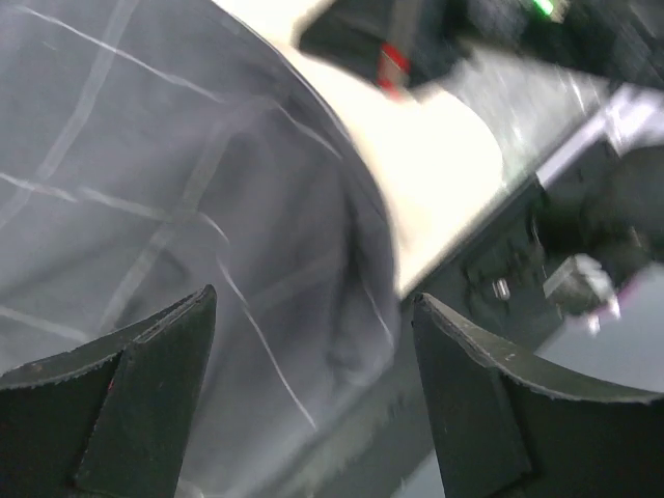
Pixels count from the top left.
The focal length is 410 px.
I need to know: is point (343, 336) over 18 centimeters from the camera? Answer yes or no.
yes

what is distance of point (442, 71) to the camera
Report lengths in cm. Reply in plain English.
From the viewpoint of this photo, point (442, 71) is 20.4 centimeters away.

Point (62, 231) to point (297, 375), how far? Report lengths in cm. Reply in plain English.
Measured point to point, point (62, 231) and point (297, 375) are 20.7 centimeters apart.

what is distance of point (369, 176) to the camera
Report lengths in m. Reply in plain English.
The estimated depth of point (369, 176) from the camera is 0.344 meters.

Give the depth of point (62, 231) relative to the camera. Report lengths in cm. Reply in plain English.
The distance between the lens and point (62, 231) is 29.5 centimeters.

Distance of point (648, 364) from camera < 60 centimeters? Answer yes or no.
yes

